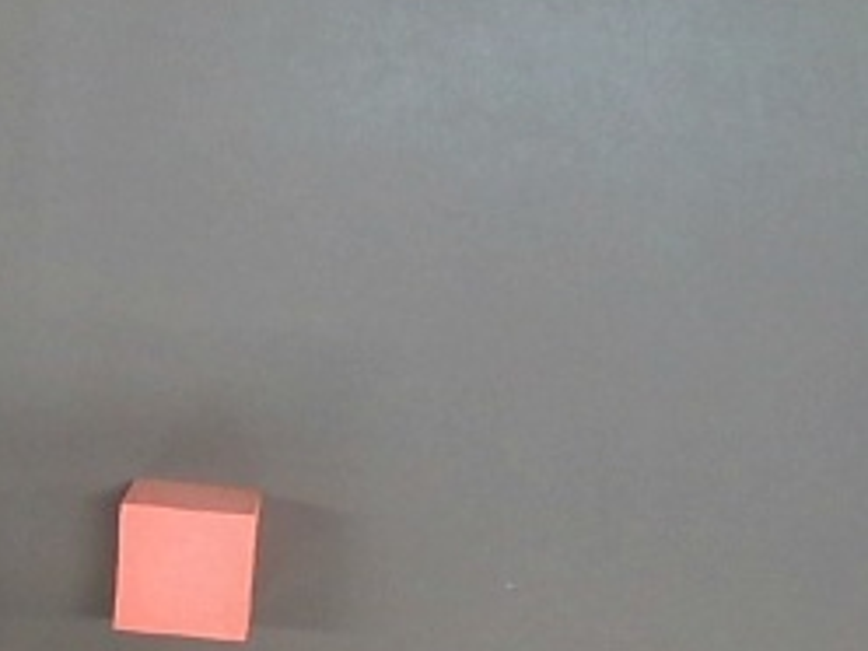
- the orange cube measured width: 0.060 meters.
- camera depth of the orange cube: 0.610 meters.
